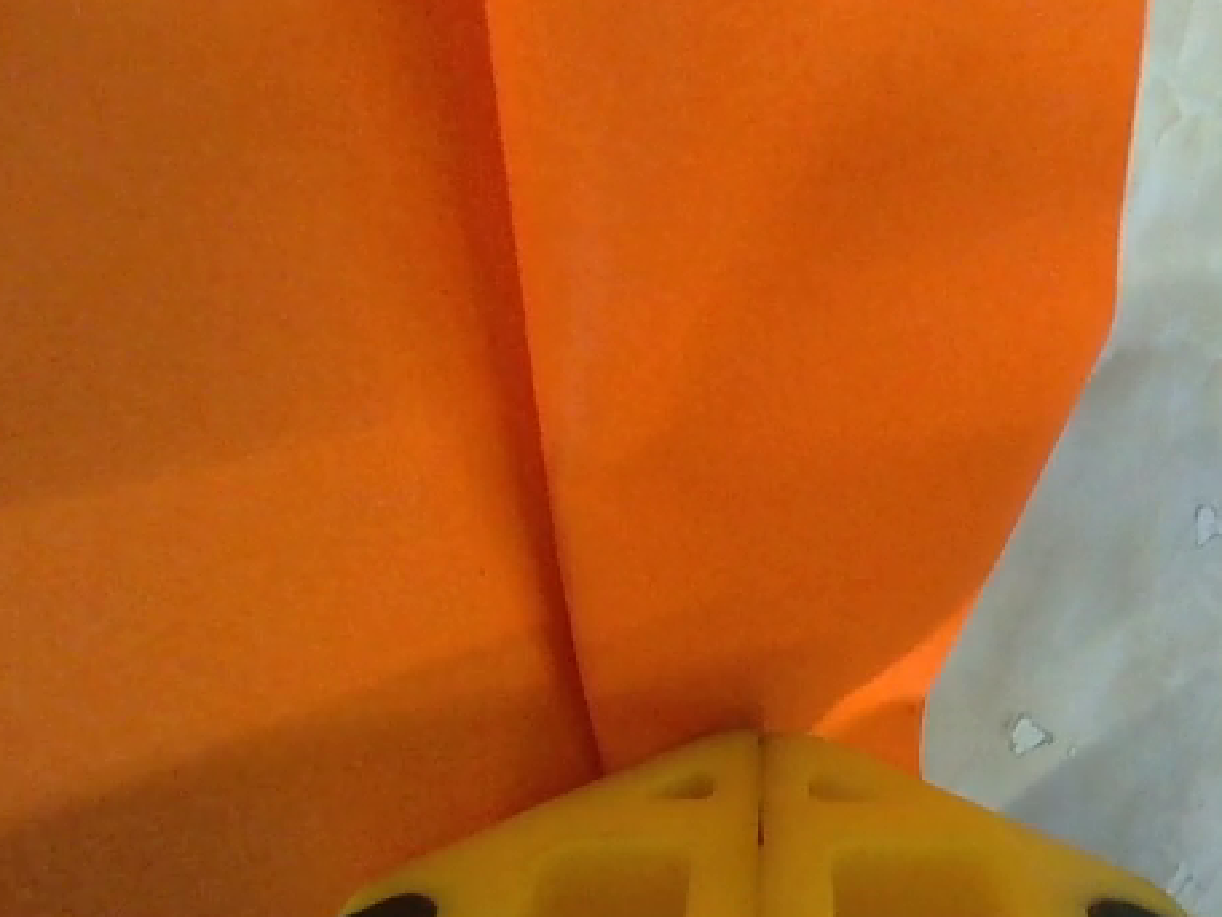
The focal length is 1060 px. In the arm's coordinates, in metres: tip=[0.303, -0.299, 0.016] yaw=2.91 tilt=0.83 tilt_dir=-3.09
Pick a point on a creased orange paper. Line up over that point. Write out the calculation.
Creased orange paper: at (797, 234)
Going straight down, the gripper lands at: (739, 776)
Offset right in the image ≈ 0.001 m
Offset up in the image ≈ 0.048 m
Image right, in the arm's axes = (cos(yaw), sin(yaw)) = (cos(2.91), sin(2.91)) = (-0.973, 0.230)
Image up, in the arm's axes = (-sin(yaw), cos(yaw)) = (-0.230, -0.973)
Move = offset right × image right + offset up × image up = 0.001 × (-0.973, 0.230) + 0.048 × (-0.230, -0.973) = (-0.012, -0.046) m
New position = tip + move = (0.303, -0.299) + (-0.012, -0.046) = (0.291, -0.345) m
Distance to move = √((-0.012)² + (-0.046)²) = 0.048 m
Lined up to begin with (within 0.02 m)? 0.048 ≥ 0.02, so no
